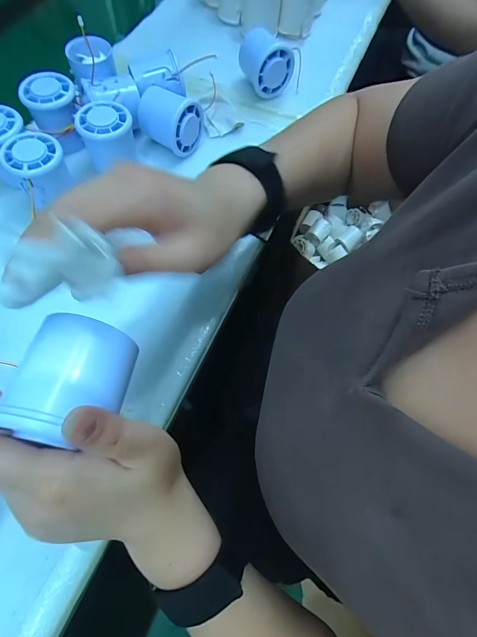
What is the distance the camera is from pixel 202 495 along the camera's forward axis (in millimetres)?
483

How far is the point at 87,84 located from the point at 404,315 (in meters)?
0.40

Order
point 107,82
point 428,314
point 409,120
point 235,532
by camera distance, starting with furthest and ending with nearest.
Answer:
point 235,532 > point 107,82 > point 409,120 > point 428,314

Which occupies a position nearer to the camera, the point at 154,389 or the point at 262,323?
the point at 154,389

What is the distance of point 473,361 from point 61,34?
1.66m

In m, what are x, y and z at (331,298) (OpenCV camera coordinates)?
(0.060, -0.011, 0.210)

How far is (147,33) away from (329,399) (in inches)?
24.52

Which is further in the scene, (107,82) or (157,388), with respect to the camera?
(107,82)

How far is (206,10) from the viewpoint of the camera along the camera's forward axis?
1.729ft

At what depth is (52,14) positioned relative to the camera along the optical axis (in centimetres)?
110.7

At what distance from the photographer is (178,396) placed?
0.28 meters

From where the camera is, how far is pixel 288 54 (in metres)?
0.41

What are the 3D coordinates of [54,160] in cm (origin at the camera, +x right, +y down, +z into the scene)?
(-17.9, -14.9, 30.1)

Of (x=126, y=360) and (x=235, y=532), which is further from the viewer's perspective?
(x=235, y=532)

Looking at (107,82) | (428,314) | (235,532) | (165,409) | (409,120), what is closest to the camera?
(428,314)

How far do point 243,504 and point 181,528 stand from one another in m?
0.38

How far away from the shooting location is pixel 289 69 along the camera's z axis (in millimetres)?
428

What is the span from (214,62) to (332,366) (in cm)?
38.4

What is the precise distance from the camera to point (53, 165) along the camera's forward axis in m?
0.30

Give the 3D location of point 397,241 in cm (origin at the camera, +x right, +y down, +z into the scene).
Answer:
(8.3, -3.9, 17.3)

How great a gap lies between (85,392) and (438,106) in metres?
0.24

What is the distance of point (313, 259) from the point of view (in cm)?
92.4

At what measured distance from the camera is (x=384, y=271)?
17.8 cm
